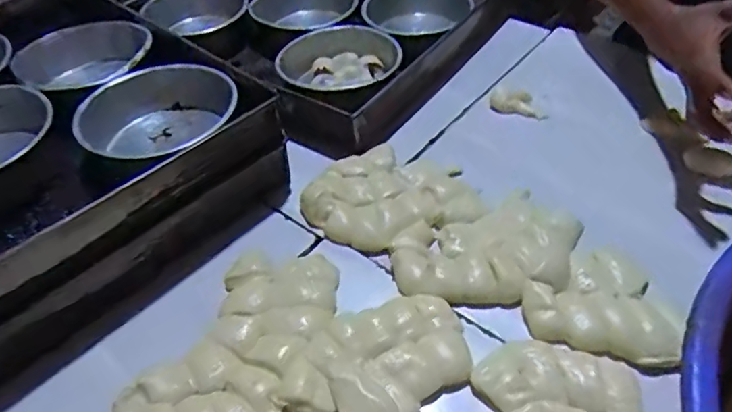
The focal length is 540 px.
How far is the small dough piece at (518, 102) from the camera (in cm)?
66.1
